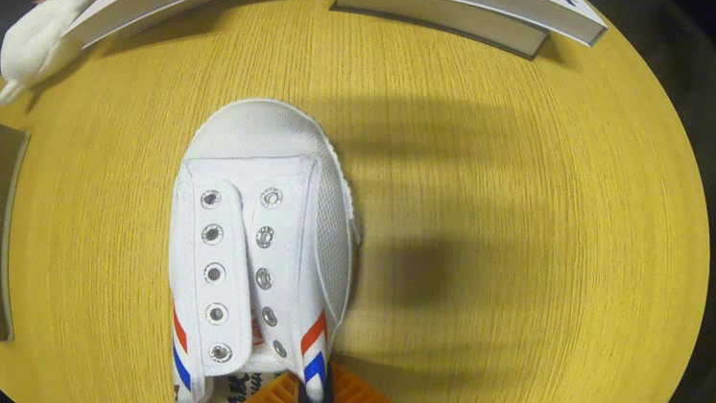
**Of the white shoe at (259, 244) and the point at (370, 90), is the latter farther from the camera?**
Yes.

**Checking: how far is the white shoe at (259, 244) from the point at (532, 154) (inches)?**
Around 6.9 inches, point to point.

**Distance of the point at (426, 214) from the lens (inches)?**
Maybe 6.8 inches.

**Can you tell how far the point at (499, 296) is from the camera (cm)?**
I'd say 16.0 centimetres.

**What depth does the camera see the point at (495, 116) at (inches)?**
7.4 inches.

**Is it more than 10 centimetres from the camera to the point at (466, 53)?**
Yes.

